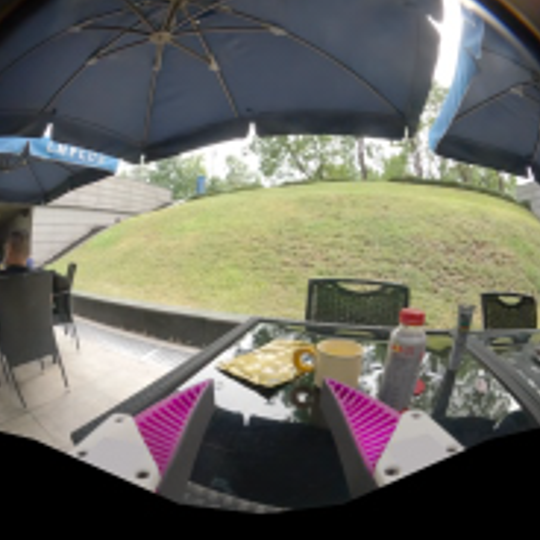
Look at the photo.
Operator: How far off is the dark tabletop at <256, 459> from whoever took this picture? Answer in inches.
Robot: Around 10.3 in.
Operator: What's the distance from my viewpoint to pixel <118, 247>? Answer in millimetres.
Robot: Around 4871 mm.
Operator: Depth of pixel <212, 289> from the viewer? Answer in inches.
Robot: Around 142.2 in.
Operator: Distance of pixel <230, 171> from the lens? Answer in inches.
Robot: Around 195.4 in.
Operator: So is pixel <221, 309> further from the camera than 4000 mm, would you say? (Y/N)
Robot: N.
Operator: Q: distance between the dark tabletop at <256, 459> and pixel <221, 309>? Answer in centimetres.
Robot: Around 312.2 cm.
